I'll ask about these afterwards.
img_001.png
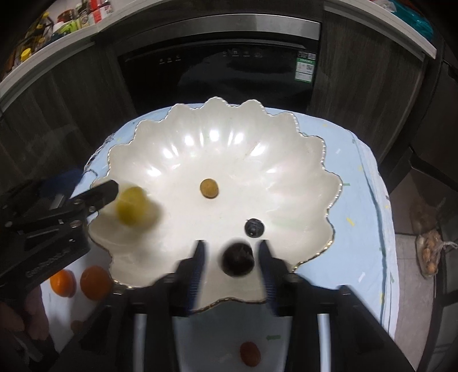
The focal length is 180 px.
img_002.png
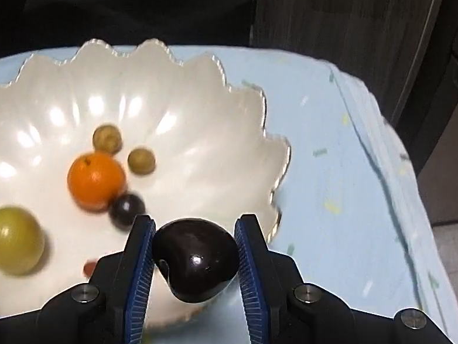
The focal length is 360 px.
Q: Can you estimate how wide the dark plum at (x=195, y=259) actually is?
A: 1.0 inches
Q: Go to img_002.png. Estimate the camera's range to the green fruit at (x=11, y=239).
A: 8.2 inches
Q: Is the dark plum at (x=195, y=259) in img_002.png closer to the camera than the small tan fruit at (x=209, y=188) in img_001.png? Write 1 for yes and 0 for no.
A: 1
